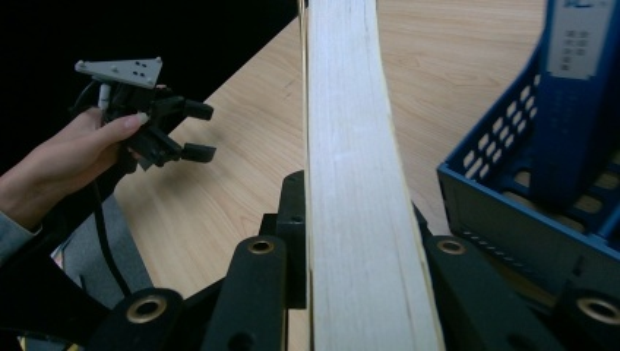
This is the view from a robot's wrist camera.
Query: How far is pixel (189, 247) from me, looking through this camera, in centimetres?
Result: Around 38.0 cm.
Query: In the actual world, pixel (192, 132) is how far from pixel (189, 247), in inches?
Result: Around 8.8 in.
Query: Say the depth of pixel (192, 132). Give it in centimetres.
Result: Around 52.9 cm.
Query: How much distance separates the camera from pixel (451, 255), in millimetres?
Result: Around 72 mm.
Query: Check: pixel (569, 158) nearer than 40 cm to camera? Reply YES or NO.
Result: YES.
